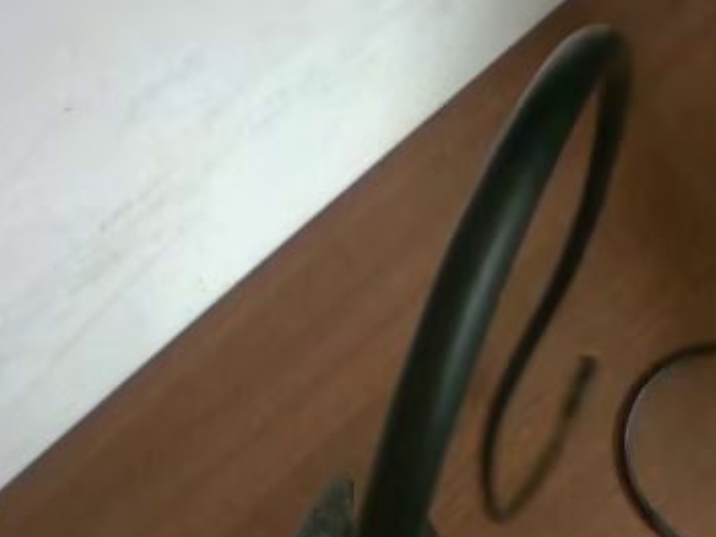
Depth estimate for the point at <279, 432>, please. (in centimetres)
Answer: Roughly 48.6 centimetres.
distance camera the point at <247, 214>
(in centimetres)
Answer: Close to 49.5 centimetres.
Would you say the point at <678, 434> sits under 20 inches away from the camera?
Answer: Yes.
